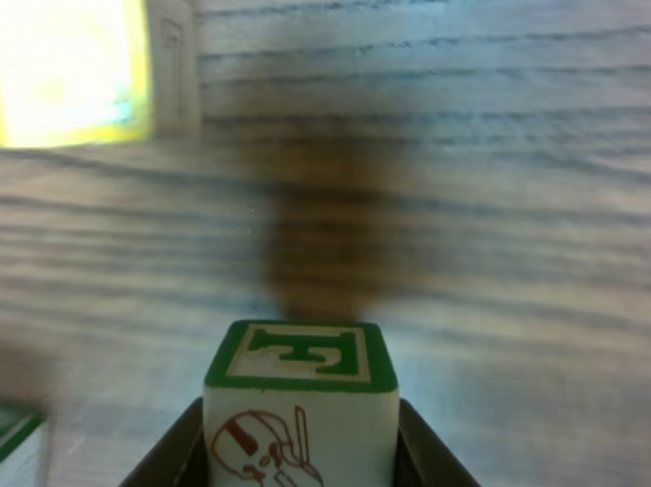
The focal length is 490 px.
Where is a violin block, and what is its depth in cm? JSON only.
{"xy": [301, 394], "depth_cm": 7.7}
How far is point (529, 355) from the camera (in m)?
0.120
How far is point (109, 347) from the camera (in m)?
0.130
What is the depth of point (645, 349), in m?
0.117
